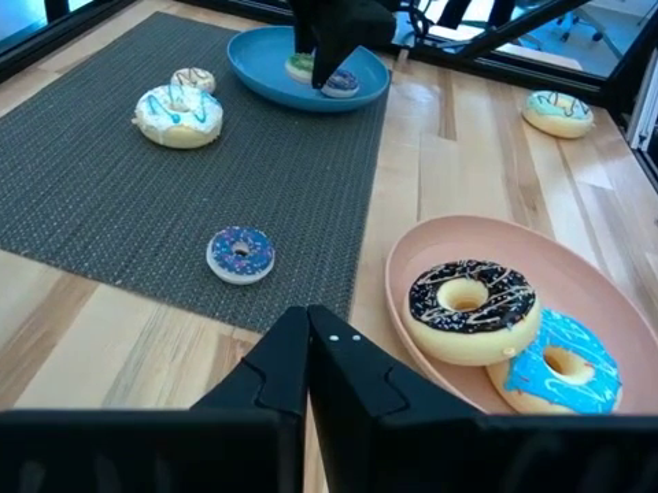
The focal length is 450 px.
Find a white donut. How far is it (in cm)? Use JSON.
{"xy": [178, 114], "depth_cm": 41.3}
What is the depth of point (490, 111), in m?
0.598
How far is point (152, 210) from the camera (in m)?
0.361
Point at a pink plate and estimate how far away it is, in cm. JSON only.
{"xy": [455, 237], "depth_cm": 37.3}
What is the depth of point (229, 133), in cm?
45.8
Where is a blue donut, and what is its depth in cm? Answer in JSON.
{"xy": [590, 397], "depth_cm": 25.8}
